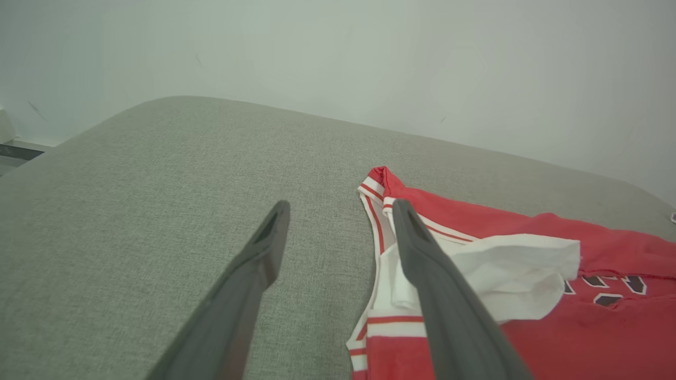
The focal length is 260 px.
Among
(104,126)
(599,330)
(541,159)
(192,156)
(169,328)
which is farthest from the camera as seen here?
(541,159)

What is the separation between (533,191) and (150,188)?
18.04 inches

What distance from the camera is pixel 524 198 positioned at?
1.065 feet

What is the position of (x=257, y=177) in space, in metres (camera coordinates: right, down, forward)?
(-0.081, -0.024, 0.260)

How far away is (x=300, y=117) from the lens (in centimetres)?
42.1

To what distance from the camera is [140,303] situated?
0.16 m

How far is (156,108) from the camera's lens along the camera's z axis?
374mm

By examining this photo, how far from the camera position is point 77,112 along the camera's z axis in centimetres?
60.8

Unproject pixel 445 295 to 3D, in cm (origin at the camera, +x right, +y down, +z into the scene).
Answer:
(2.8, 2.5, 6.6)

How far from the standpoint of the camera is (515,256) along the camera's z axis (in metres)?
0.16

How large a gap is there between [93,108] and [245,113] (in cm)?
51.9

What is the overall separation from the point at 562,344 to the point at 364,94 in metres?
0.56

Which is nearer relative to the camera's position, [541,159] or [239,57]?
[239,57]

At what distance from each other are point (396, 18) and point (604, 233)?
19.91 inches

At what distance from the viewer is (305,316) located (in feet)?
0.56

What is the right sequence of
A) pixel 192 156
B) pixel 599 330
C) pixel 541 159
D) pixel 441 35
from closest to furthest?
1. pixel 599 330
2. pixel 192 156
3. pixel 441 35
4. pixel 541 159

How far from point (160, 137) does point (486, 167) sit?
445mm

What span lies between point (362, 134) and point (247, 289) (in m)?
0.36

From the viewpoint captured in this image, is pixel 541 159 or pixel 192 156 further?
pixel 541 159

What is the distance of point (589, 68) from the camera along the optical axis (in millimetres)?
546

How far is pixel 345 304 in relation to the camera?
7.05 inches

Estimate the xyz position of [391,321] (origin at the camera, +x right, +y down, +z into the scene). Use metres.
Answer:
(0.033, 0.075, 0.157)

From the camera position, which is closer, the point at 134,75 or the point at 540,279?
the point at 540,279
